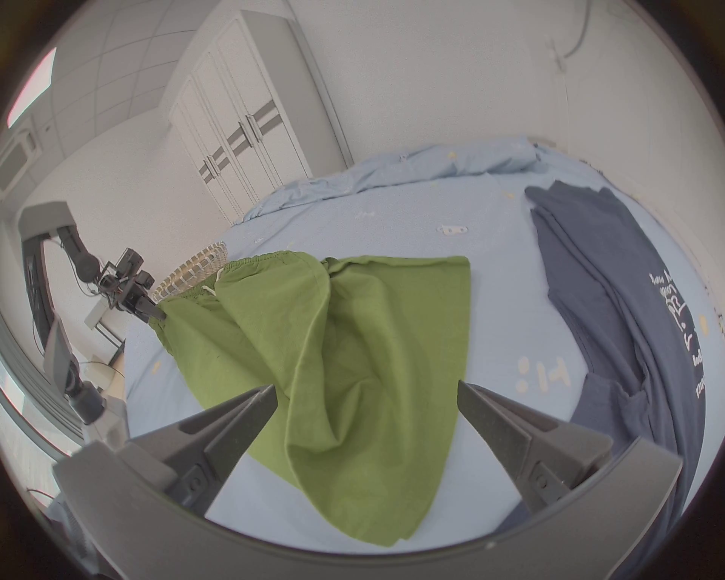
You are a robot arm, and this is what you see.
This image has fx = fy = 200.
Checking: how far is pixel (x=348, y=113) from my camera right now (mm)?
About 1259 millimetres from the camera.
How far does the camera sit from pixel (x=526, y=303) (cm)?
Somewhere near 16.5 centimetres.
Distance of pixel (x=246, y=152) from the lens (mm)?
Roughly 1277 millimetres from the viewpoint.
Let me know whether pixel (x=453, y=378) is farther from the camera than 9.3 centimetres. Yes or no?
yes
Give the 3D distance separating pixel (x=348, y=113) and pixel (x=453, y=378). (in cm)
Looks like 188.9 centimetres.
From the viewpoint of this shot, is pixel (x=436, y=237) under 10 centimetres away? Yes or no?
no
